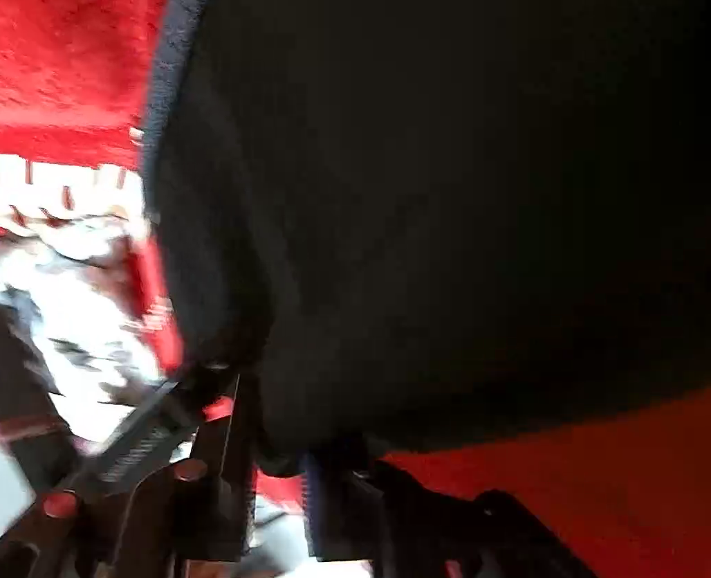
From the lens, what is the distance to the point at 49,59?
223 millimetres

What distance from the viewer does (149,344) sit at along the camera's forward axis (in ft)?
2.215

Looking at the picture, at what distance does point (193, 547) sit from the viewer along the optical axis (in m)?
0.059

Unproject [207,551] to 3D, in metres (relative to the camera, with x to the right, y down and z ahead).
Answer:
(-0.022, 0.044, 0.059)

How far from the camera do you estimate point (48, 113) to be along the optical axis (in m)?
0.300

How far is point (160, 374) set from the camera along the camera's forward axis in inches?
27.65

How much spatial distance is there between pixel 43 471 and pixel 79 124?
344mm

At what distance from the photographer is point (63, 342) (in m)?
0.601

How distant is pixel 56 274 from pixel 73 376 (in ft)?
0.603

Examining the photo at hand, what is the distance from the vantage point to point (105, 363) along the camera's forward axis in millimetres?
637

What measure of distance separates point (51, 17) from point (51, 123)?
0.585 ft

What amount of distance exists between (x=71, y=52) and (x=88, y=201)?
0.339 m

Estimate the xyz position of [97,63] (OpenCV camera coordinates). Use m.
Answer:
(-0.183, -0.170, 0.246)

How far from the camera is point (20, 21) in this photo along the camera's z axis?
0.174m

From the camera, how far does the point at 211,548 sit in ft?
0.195

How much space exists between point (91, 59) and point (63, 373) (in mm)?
579

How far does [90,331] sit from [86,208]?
8.52 inches

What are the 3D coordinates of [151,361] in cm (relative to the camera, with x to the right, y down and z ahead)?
(-35.3, 13.1, 68.7)
